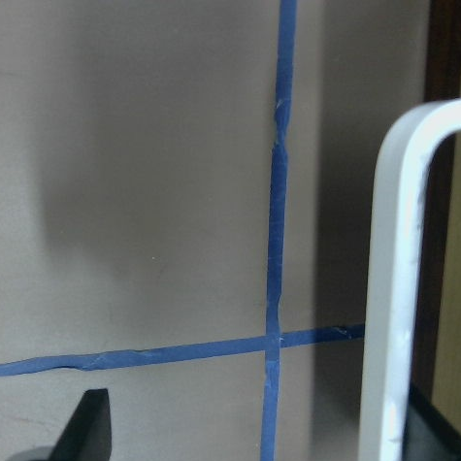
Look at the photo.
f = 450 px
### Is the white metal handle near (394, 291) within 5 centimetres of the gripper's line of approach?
No.

